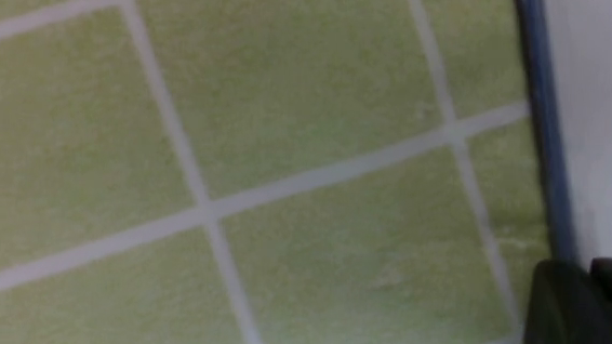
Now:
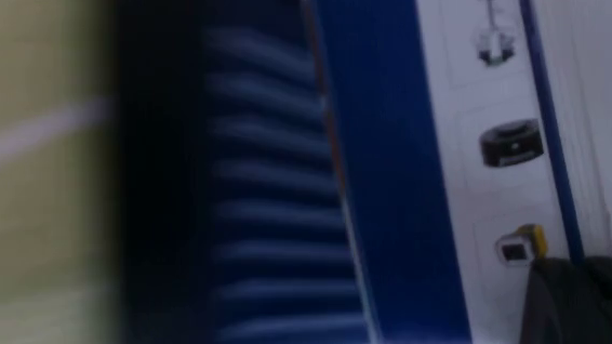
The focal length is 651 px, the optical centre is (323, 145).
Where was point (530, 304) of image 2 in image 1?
on the gripper
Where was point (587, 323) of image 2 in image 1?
on the gripper
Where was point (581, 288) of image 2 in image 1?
on the gripper
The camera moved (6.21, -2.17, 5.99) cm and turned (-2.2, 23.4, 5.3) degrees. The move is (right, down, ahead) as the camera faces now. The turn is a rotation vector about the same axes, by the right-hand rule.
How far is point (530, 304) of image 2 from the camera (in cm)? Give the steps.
In image 1: it moves with the camera, so can't triangulate
Depth: about 11.1 cm
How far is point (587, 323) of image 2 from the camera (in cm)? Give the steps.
In image 1: it moves with the camera, so can't triangulate
Depth: about 8.8 cm
